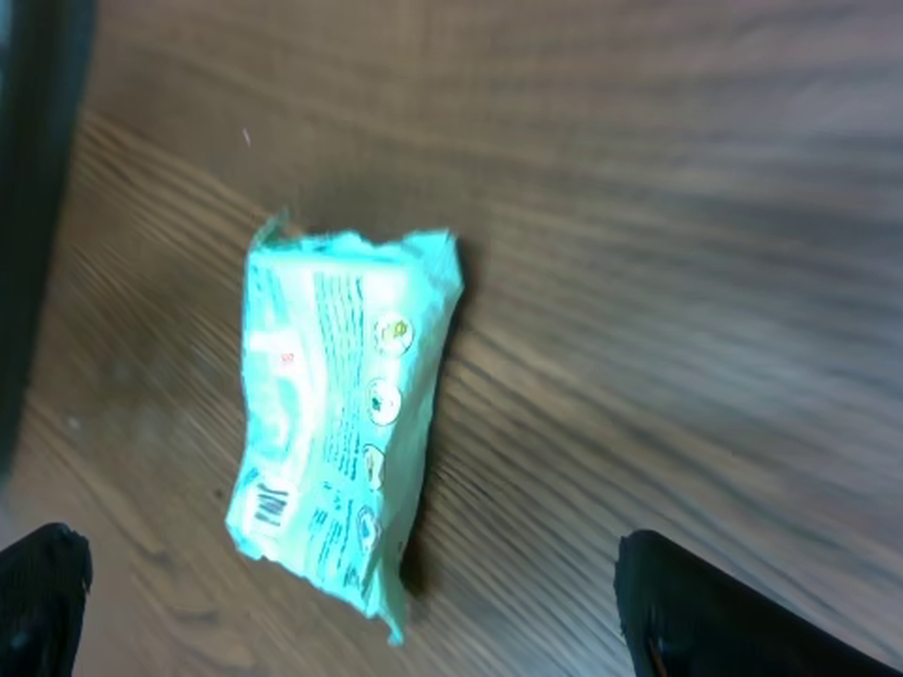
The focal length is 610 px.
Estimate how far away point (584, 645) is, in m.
0.162
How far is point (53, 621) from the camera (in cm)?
8.6
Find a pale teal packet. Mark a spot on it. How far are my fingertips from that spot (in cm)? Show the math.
Where the fingertips would meet: pixel (364, 559), depth ≈ 9.5 cm
Pale teal packet: pixel (352, 299), depth ≈ 17.1 cm
Forward = object depth − fingertip depth = 17.1 − 9.5 = 7.6 cm
Right of the fingertips ≈ -0.3 cm
Down from the fingertips ≈ -4.5 cm
Straight-line distance = √(forward² + right² + down²) = √(7.6² + (-0.3)² + (-4.5)²) = 8.8 cm
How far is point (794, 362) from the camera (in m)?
0.135
